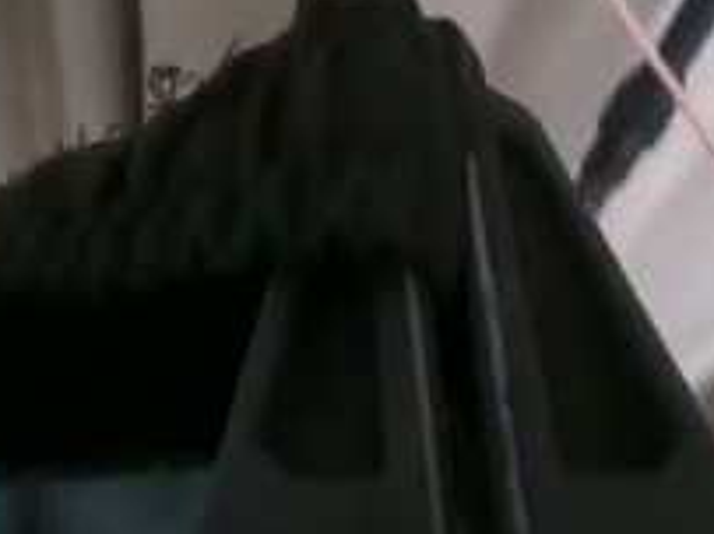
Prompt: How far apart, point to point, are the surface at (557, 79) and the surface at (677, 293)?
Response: ~13.5 inches

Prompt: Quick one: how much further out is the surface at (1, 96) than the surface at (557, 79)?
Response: ~11.8 inches

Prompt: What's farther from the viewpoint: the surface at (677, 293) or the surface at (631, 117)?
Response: the surface at (677, 293)

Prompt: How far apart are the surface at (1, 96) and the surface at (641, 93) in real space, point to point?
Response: ~32.5 inches

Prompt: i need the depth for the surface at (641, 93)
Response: ~22.4 inches

